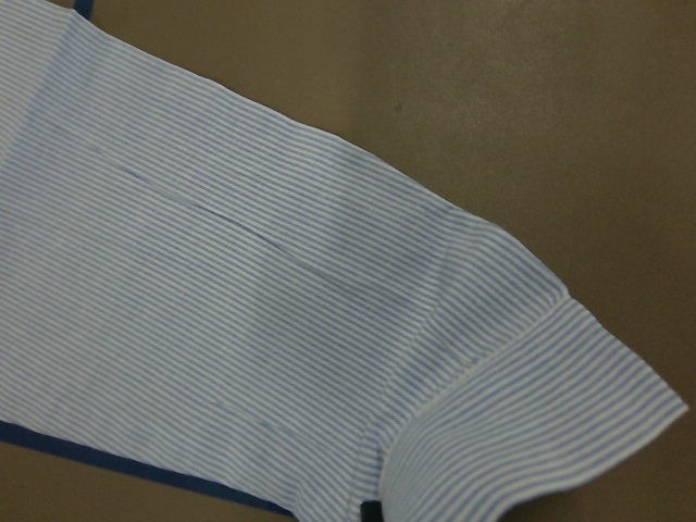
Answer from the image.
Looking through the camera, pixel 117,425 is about 210 mm away.
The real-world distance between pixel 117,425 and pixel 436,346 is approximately 136 mm.
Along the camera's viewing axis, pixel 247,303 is 209 mm out.
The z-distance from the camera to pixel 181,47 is 228 mm.
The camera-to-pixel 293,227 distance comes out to 211 mm.
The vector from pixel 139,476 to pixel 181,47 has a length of 187 mm.
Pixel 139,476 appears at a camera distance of 206 mm.
